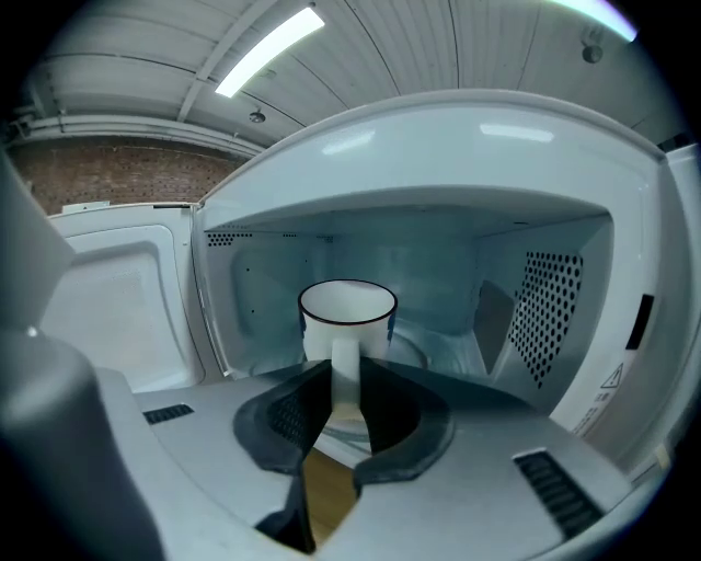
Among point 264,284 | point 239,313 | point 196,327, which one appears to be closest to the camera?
point 196,327

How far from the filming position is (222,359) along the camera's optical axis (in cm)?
18.8

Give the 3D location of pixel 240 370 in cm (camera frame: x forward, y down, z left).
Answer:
(19.9, 13.4, 15.7)

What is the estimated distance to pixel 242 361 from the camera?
0.207 meters

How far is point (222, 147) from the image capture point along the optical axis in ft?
5.904

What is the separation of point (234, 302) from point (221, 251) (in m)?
0.071

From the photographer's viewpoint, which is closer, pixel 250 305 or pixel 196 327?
pixel 196 327

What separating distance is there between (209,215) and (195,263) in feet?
0.214

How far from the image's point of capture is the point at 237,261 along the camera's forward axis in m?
0.198

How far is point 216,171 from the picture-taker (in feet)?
6.327

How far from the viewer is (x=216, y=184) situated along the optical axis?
1.993 meters

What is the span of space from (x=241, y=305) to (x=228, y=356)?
0.076m

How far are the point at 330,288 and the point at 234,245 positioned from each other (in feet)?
0.498

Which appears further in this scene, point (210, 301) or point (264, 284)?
point (264, 284)

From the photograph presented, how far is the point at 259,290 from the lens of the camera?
234mm

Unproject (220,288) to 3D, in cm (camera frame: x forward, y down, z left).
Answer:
(18.1, 1.2, 16.2)

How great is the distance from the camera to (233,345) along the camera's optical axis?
198 mm

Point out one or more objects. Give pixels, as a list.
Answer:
- white cup (346, 319)
